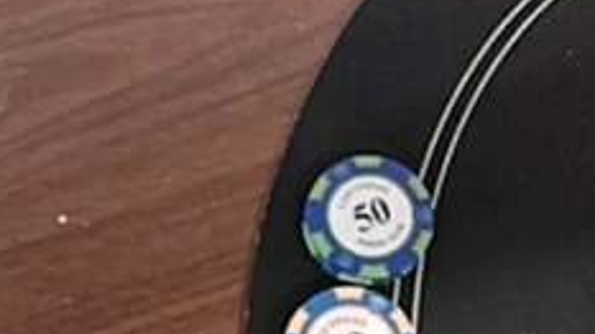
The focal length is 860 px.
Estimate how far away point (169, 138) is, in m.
0.288
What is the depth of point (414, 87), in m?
0.290
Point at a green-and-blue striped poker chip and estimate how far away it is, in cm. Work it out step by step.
Pixel: (371, 215)
Edges: (367, 156), (367, 284)
Span in pixels = 284 - 156 = 128 px
Real span ≈ 4.1 cm
Depth = focal length · real span / span in pixels = 860 · 4.1 / 128 = 27.5 cm
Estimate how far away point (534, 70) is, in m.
0.292
